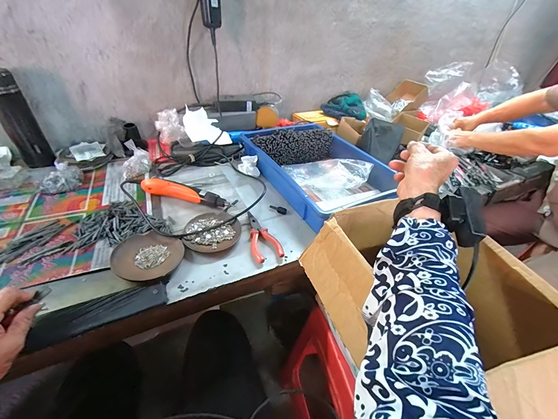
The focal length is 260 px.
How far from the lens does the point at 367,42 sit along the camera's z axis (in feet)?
3.234

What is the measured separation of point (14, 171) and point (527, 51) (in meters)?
2.427

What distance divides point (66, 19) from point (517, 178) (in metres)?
1.318

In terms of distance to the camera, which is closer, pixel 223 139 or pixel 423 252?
pixel 423 252

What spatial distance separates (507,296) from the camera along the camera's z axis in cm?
39.6

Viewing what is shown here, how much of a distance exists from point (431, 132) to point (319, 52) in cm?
53.1

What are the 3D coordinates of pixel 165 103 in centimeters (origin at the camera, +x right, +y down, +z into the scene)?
(-35.0, -32.6, 79.3)

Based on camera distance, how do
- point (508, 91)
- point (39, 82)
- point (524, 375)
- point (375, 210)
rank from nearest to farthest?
point (524, 375) < point (375, 210) < point (39, 82) < point (508, 91)

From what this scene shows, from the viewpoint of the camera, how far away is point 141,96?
0.756m

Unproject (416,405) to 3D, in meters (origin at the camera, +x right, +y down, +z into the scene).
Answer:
(0.097, 0.138, 0.182)

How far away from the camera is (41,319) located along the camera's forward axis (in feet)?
1.197

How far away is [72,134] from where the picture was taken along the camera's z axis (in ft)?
2.419

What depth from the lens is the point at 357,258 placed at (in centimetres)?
37.6

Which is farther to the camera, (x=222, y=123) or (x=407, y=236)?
(x=222, y=123)

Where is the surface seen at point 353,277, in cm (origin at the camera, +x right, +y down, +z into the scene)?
(11.0, 10.1, 38.0)

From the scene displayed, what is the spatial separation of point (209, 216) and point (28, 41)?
56.9 centimetres

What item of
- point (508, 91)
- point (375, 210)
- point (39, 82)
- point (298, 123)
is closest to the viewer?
point (375, 210)

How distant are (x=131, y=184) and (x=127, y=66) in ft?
1.101

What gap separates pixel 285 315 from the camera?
3.316ft

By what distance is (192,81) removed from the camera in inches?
30.90

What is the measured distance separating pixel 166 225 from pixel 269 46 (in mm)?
662

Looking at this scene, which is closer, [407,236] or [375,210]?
[407,236]

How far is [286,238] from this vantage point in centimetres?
54.6
